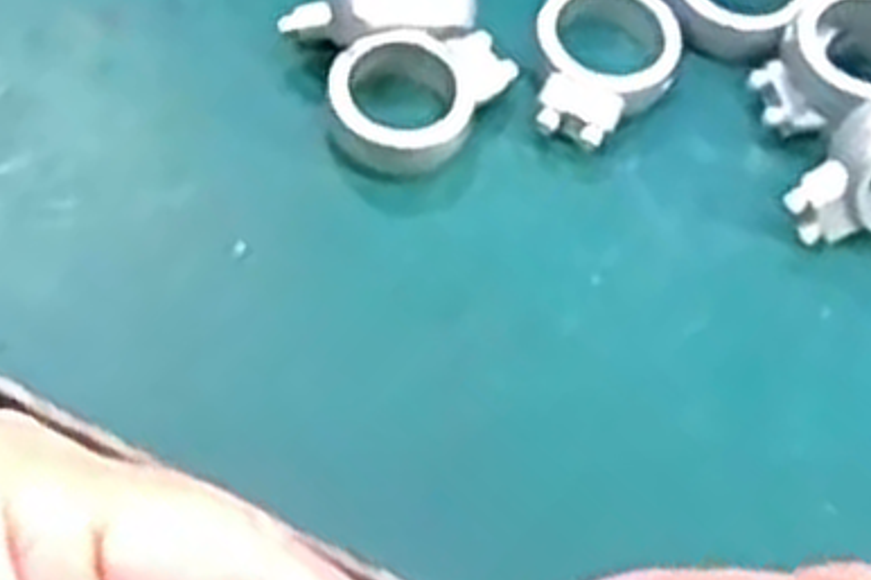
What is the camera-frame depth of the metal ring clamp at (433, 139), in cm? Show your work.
Edges: (326, 73), (518, 73)
True size across the line of sight: about 3.4 cm
Size in the image = 518 - 326 = 192 px
Focal length: about 1720 px
Depth = focal length * true size / size in the image = 1720 * 3.4 / 192 = 30.5 cm
